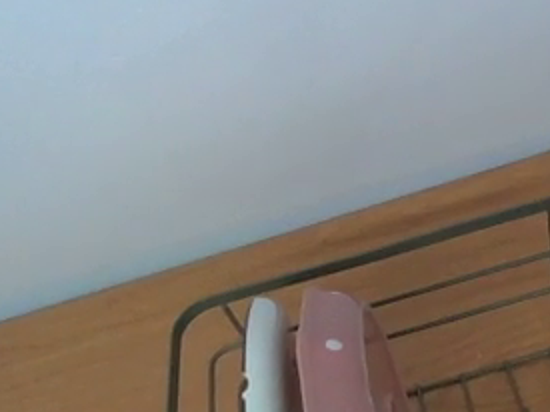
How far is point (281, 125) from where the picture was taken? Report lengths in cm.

Depth: 59.2 cm.

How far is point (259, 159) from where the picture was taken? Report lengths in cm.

Depth: 61.3 cm.

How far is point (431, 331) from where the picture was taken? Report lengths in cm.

Depth: 53.5 cm.

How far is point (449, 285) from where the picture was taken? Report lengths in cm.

Depth: 52.9 cm.

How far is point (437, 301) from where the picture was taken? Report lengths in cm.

Depth: 55.1 cm.

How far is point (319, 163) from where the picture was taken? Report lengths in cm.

Depth: 62.0 cm.

